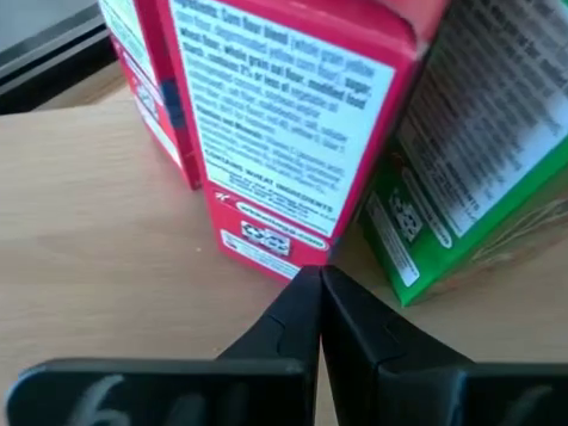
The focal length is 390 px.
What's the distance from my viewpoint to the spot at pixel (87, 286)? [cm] About 15.4 centimeters.
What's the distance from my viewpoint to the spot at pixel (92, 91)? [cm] About 26.6 centimeters.
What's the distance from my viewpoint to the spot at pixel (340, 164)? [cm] About 7.6 centimeters.
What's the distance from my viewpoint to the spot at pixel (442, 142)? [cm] About 9.6 centimeters.
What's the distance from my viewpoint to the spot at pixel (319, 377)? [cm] About 14.0 centimeters.
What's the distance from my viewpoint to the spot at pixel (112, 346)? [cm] About 14.3 centimeters.
